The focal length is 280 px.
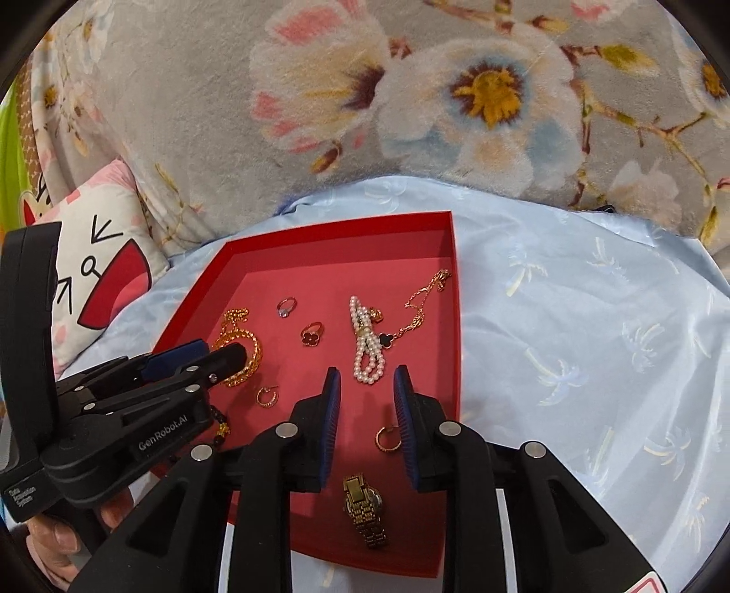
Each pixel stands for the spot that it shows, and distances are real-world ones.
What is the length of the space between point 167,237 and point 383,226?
515 millimetres

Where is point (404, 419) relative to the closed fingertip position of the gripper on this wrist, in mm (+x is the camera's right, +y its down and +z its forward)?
(12, 1, -40)

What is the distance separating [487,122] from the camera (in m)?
0.21

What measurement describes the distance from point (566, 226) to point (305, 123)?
29.7 centimetres

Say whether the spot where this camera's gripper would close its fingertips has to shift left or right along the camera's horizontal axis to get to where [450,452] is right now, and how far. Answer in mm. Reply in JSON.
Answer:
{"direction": "right", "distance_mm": 23}

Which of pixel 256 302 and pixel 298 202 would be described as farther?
pixel 298 202

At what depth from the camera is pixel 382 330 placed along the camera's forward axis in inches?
8.47

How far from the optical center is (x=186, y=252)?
0.46 meters

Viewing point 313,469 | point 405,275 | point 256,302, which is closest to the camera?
point 313,469

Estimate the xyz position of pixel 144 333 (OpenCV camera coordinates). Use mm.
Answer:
(-325, 39, 318)

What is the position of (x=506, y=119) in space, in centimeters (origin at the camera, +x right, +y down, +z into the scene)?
(13.4, -18.0, 20.4)

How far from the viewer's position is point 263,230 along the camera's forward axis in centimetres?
37.2

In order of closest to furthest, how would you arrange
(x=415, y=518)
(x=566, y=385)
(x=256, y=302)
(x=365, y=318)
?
(x=415, y=518) → (x=566, y=385) → (x=365, y=318) → (x=256, y=302)

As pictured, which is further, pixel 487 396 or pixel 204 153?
pixel 204 153

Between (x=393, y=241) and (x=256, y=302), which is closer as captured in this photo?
(x=393, y=241)

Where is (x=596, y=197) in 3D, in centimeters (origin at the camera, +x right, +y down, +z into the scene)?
(26.7, -12.7, 22.9)

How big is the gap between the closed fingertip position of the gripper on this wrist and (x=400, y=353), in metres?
0.07

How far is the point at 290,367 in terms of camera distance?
0.696ft

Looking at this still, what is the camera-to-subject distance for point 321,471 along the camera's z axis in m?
0.07

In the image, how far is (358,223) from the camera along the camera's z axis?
24.4cm

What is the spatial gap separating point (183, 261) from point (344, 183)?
0.32 m

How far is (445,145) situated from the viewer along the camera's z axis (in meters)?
0.25

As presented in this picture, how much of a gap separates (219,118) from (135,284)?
1.078 feet

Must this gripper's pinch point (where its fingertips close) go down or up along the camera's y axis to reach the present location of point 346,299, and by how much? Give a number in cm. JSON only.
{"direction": "up", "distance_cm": 4.2}

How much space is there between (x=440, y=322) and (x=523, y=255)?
97 mm

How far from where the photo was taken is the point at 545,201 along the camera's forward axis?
26.4cm

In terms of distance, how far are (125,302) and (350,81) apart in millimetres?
496
